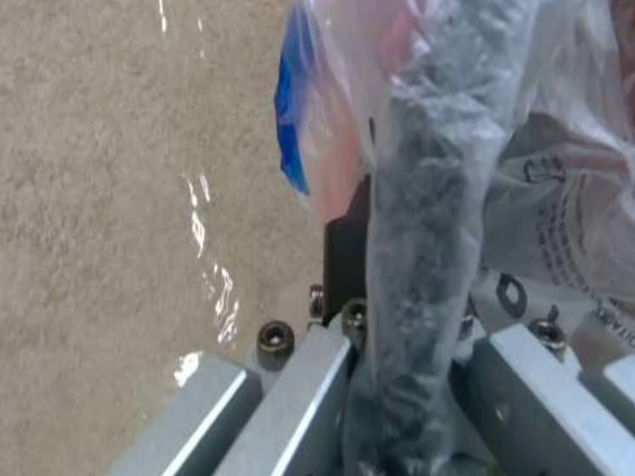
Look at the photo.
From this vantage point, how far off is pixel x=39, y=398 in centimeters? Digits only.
37.9

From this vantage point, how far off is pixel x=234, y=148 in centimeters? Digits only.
42.0

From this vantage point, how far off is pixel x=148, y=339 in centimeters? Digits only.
39.2

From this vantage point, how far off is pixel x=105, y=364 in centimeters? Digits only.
38.6

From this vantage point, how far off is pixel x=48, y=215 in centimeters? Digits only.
40.0

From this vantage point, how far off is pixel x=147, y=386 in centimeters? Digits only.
38.6

